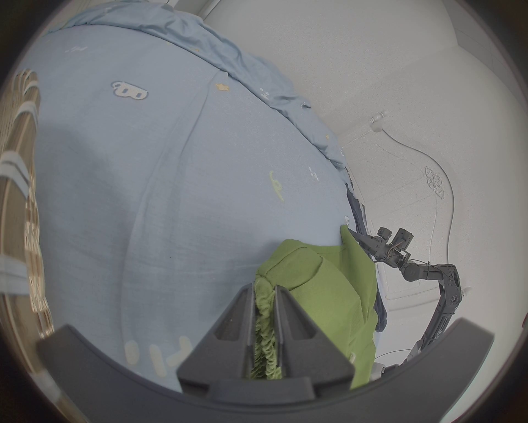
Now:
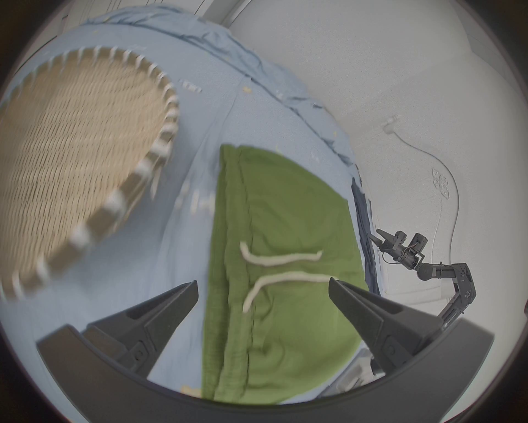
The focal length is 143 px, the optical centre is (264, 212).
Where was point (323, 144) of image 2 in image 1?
[317, 151]
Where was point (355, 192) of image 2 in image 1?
[351, 200]
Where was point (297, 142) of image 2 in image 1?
[294, 158]
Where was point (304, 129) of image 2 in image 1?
[296, 136]
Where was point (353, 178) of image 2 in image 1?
[346, 183]
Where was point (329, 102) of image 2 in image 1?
[311, 99]
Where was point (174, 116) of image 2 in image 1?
moved
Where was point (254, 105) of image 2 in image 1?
[233, 110]
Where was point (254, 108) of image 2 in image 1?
[234, 115]
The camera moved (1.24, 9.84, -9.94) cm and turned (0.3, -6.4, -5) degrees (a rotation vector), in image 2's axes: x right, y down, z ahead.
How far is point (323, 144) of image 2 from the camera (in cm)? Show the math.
Same point in image 1: (317, 151)
Lens distortion: too large to triangulate
Depth: about 60.0 cm
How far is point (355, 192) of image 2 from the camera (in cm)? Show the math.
Same point in image 1: (351, 200)
Lens distortion: too large to triangulate
Depth: about 66.9 cm
